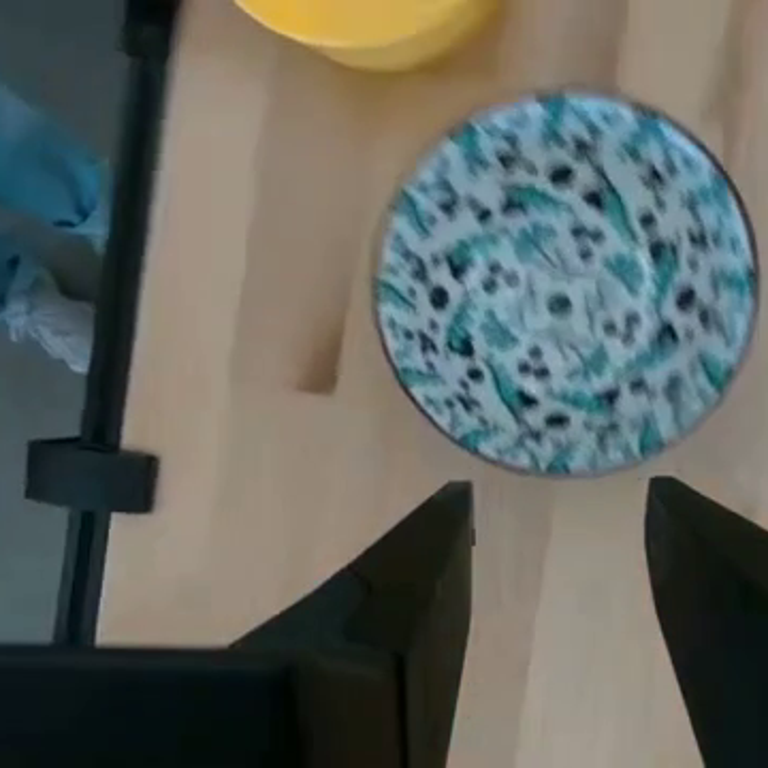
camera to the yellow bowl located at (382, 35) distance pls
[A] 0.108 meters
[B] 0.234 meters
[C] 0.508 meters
B
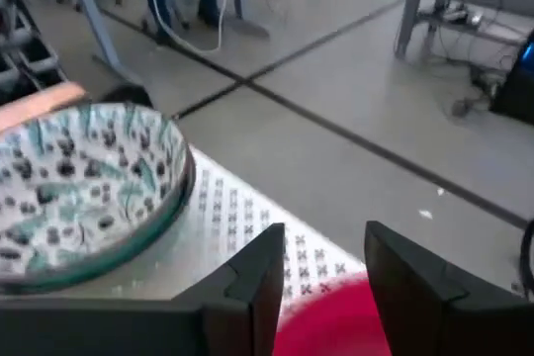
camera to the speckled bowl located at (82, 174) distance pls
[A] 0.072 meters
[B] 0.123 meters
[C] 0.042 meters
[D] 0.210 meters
D
